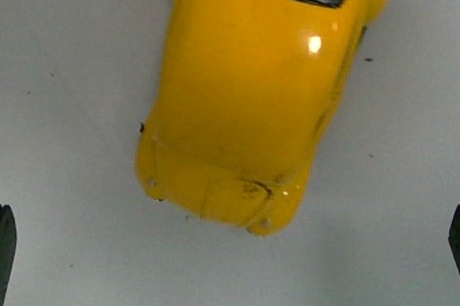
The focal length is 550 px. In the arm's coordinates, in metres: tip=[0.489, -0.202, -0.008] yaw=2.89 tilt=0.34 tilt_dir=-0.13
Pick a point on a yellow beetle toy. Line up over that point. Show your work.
Yellow beetle toy: pixel (270, 33)
Spot straight below the gripper: (243, 155)
Gap right in the picture ≈ 0.001 m
Gap up in the picture ≈ 0.027 m
Picture right, in the arm's axes = (cos(yaw), sin(yaw)) = (cos(2.89), sin(2.89)) = (-0.969, 0.249)
Picture up, in the arm's axes = (-sin(yaw), cos(yaw)) = (-0.249, -0.969)
Move = gap right × picture right + gap up × picture up = 0.001 × (-0.969, 0.249) + 0.027 × (-0.249, -0.969) = (-0.008, -0.026) m
Goal = tip + move = (0.489, -0.202) + (-0.008, -0.026) = (0.481, -0.228) m
Length of the move = √((-0.008)² + (-0.026)²) = 0.027 m
Lined up before the move (within 0.02 m)? 0.027 ≥ 0.02, so no
